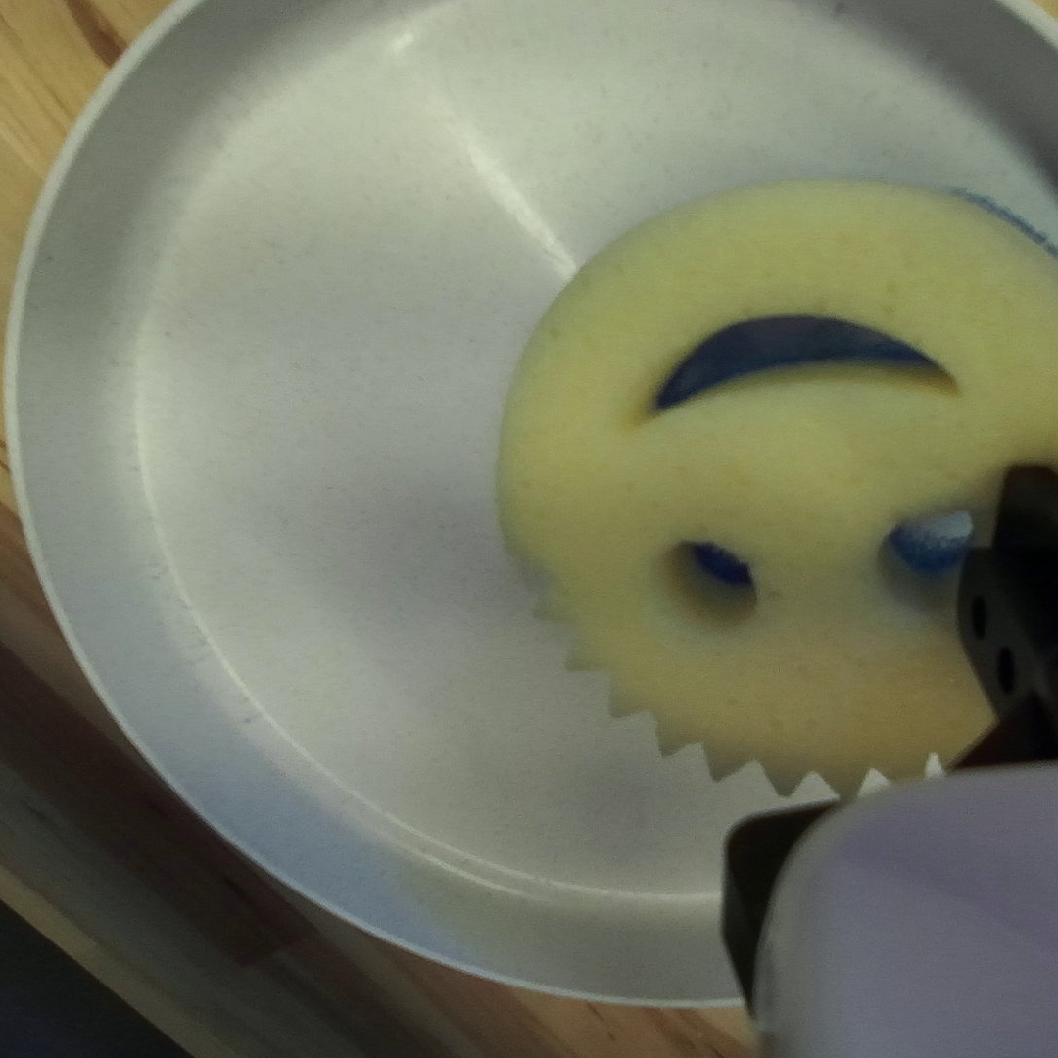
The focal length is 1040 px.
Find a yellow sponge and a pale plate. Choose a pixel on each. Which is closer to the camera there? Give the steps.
Yellow sponge: pixel (807, 460), depth ≈ 15.5 cm
Pale plate: pixel (275, 489), depth ≈ 23.6 cm
Comparison: 15.5 < 23.6
Answer: yellow sponge
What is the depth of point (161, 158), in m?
0.197
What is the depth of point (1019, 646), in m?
0.126
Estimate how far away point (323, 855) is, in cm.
27.0
